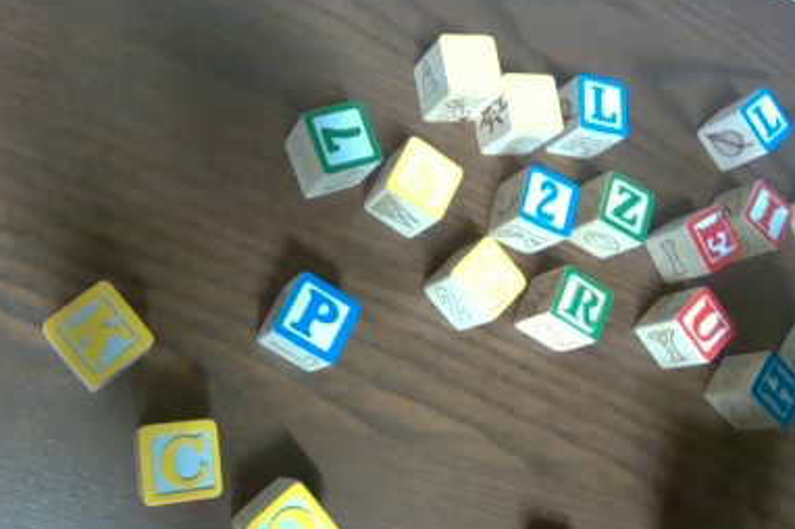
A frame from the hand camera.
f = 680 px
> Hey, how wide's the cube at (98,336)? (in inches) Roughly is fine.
1 in
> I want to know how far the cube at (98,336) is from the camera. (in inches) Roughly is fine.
10 in
